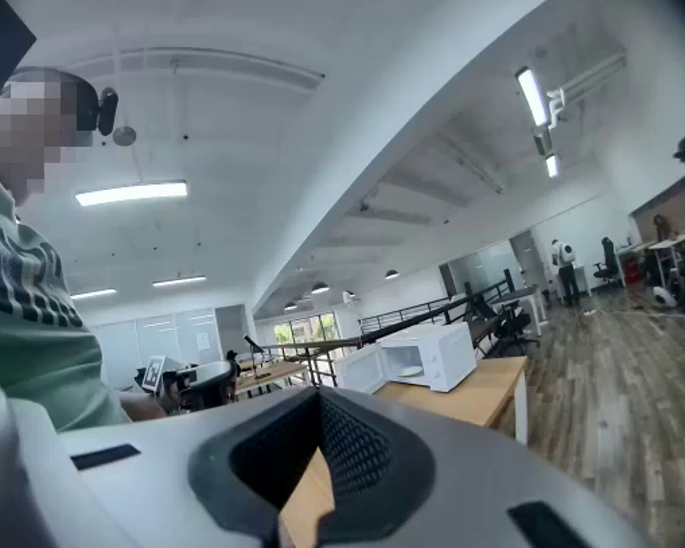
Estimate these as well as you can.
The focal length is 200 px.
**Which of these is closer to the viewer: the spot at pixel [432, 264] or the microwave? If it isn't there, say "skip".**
The microwave, it seems.

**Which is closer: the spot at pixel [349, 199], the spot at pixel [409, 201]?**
The nearer one is the spot at pixel [349, 199].

